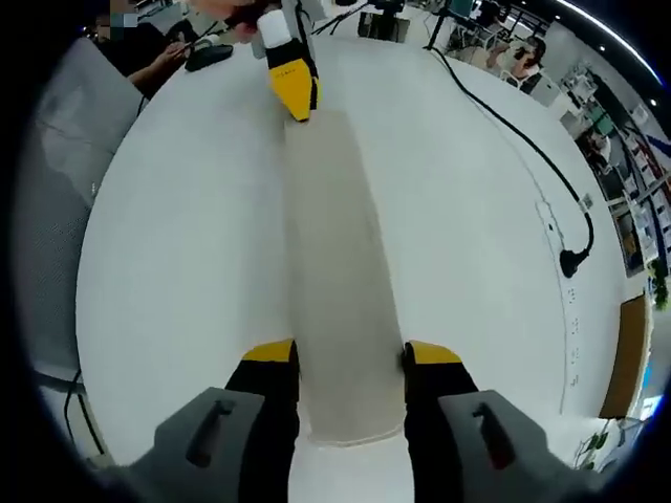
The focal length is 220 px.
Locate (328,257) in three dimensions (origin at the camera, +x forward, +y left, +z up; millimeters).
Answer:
(119, 10, -7)

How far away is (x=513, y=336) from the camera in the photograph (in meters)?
0.144

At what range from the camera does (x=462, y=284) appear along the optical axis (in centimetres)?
15.5

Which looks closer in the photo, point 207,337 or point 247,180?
point 207,337

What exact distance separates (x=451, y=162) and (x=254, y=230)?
196mm

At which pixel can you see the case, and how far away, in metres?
[336, 262], 0.118 metres

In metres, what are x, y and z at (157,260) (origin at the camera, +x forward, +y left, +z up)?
(0.129, 0.151, -0.013)

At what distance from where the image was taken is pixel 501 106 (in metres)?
0.302

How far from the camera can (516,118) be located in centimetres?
29.7

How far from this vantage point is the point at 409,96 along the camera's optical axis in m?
0.239

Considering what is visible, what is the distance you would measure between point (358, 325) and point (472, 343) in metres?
0.102

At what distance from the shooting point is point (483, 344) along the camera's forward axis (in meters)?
0.139

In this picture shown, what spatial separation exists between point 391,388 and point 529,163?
357 millimetres

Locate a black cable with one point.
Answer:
(524, 136)

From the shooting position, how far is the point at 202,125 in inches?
7.21

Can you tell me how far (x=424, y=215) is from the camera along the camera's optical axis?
0.172 meters

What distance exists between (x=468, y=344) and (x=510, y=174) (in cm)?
21.5

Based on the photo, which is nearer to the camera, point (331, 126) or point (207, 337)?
point (207, 337)

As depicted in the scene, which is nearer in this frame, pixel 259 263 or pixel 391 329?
pixel 391 329
